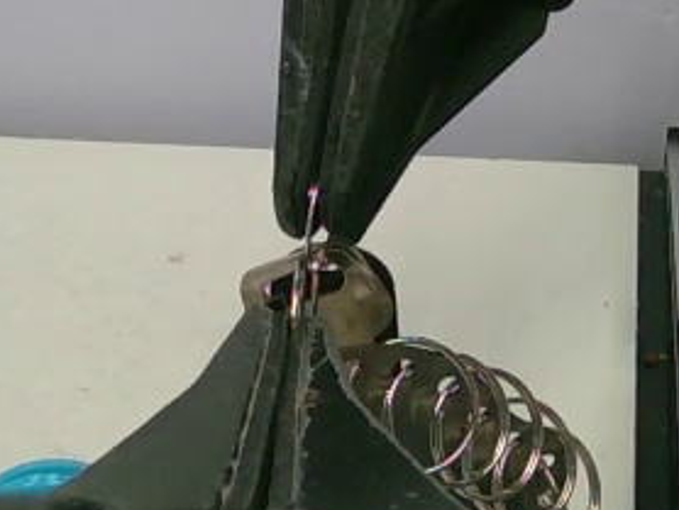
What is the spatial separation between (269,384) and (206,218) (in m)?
0.639

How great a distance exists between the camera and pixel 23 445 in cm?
53.4

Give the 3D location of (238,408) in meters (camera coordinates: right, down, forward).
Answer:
(-0.011, 0.016, 0.102)

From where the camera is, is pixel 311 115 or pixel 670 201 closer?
pixel 311 115

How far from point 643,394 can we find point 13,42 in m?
0.674

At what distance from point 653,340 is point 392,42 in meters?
0.471

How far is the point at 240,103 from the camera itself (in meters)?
0.883

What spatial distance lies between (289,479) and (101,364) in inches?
20.92

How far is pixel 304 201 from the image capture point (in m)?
0.159

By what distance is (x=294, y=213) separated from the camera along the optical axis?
16.0 centimetres

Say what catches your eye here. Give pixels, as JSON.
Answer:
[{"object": "keyring", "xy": [497, 420]}]

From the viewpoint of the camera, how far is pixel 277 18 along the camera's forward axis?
2.733 feet

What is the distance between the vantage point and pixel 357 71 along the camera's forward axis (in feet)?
0.505

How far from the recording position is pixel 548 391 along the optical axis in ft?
1.784

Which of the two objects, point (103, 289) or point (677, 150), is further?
point (677, 150)

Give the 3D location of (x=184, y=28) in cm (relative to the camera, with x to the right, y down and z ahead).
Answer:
(-14.0, -20.5, 85.8)

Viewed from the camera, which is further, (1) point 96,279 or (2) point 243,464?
(1) point 96,279

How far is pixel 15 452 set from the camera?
1.741ft
